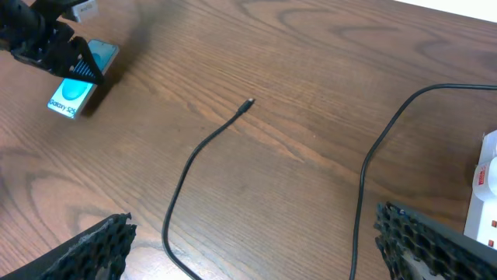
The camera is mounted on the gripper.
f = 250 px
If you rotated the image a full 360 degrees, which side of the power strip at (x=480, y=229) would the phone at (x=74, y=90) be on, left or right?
left
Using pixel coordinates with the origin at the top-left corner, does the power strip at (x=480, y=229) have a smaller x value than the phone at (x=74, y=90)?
no
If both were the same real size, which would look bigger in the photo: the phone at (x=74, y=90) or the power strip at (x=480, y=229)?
the power strip
